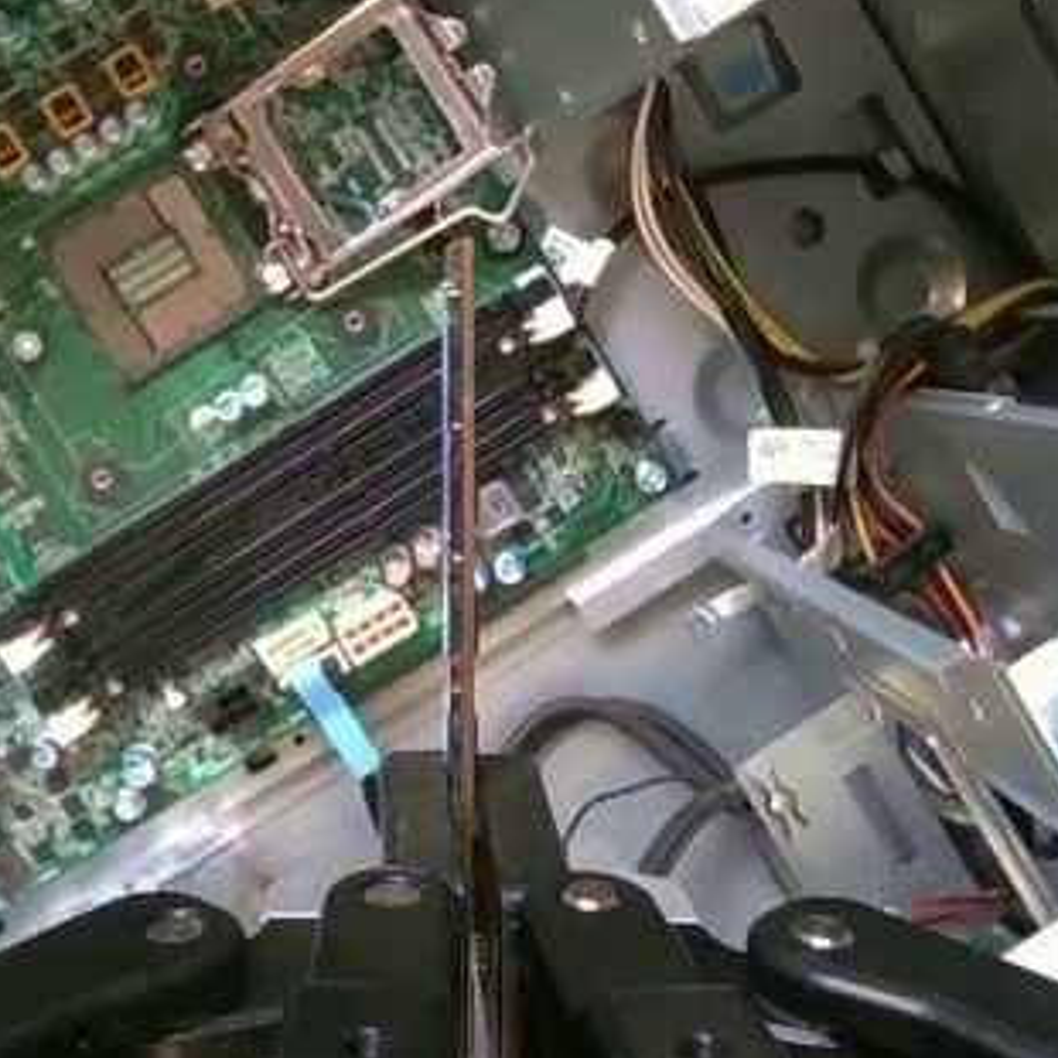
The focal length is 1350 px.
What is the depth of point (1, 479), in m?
0.338
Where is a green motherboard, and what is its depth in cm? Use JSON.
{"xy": [5, 510], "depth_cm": 33.9}
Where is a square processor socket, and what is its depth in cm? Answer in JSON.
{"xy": [148, 271], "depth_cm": 33.6}
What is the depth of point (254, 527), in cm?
33.6
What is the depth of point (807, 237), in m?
0.354
